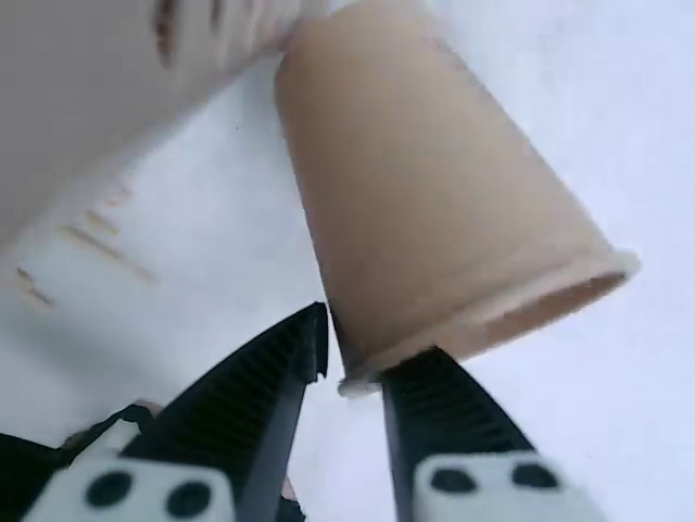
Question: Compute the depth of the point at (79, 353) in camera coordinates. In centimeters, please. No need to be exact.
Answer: 24 centimeters

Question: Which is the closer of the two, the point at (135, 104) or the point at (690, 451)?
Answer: the point at (135, 104)

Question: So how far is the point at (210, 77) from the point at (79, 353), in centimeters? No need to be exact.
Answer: 15 centimeters

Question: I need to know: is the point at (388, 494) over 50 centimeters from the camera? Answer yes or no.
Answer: no

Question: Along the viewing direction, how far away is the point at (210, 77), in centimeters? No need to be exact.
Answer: 17 centimeters

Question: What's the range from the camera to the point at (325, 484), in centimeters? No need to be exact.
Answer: 28 centimeters

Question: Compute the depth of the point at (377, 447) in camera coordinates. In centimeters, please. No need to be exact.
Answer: 26 centimeters

